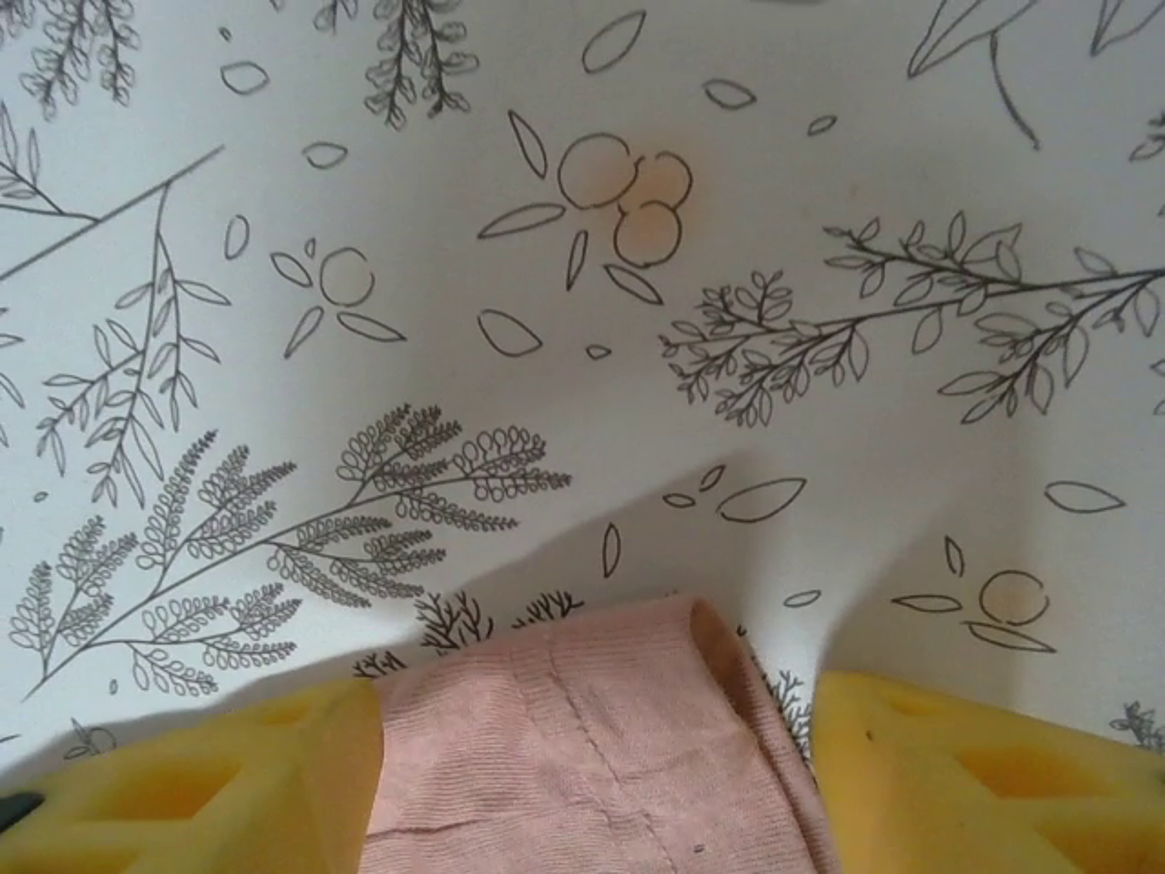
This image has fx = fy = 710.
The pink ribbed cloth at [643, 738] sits 9.5 cm from the camera.
